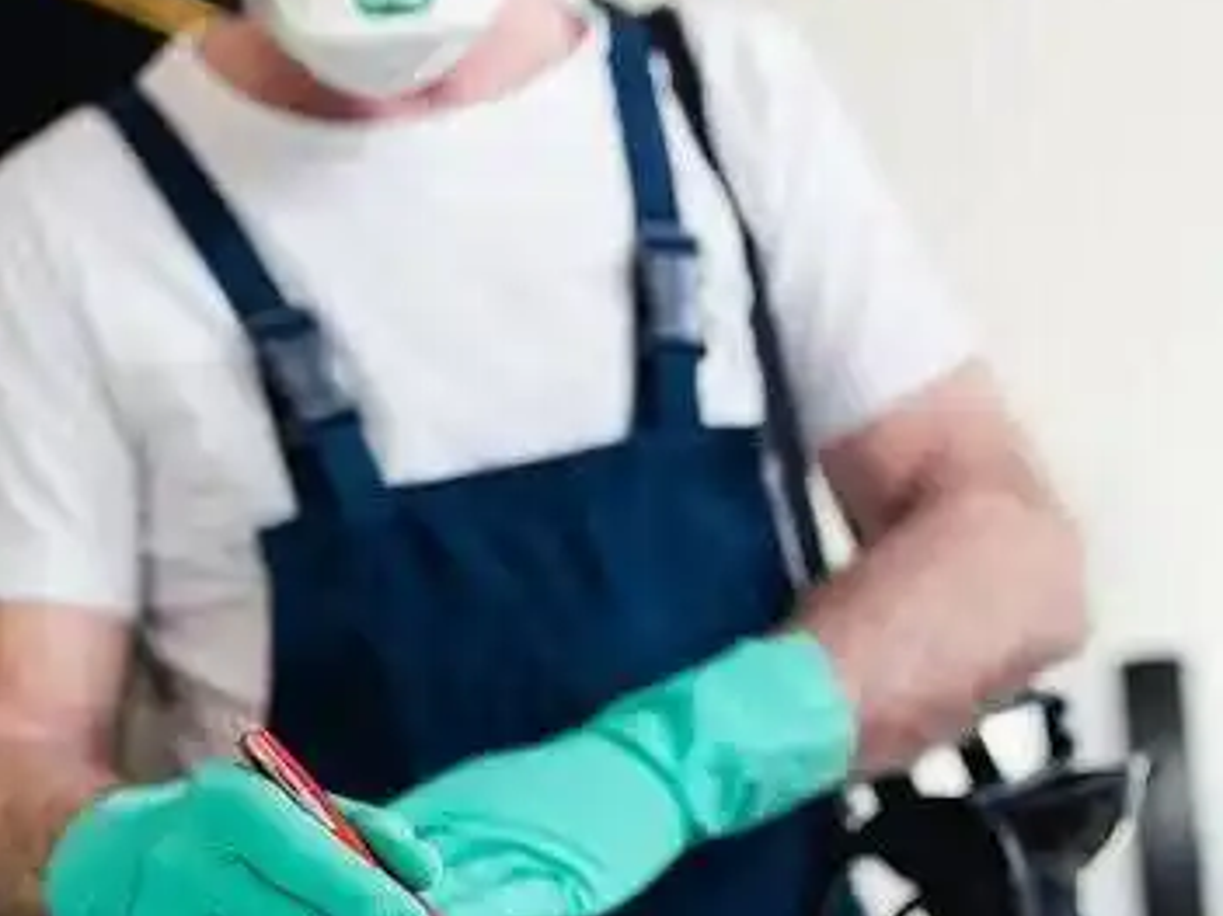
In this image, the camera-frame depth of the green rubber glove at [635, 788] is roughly 1.40 metres.
